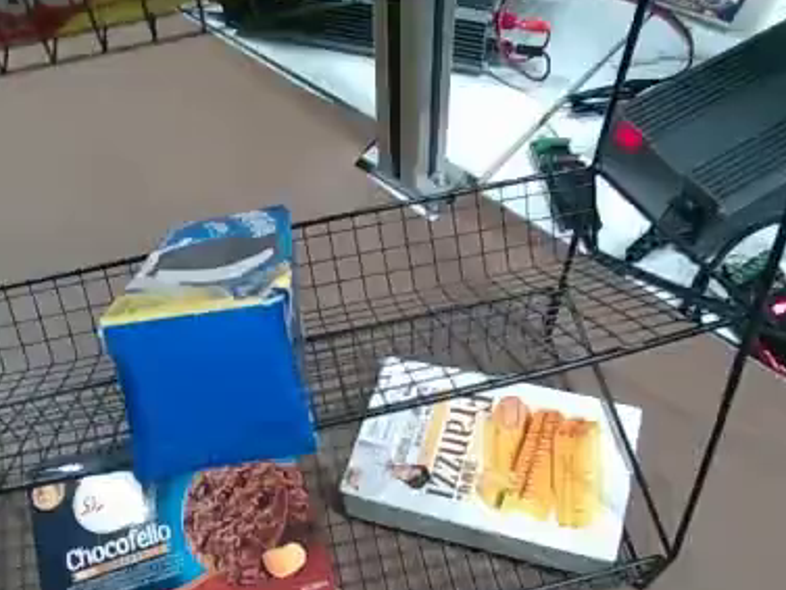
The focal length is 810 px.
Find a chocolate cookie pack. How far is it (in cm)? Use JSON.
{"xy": [165, 563], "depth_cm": 44.0}
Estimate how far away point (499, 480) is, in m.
0.460
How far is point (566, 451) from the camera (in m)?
0.463
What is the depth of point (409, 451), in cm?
47.8
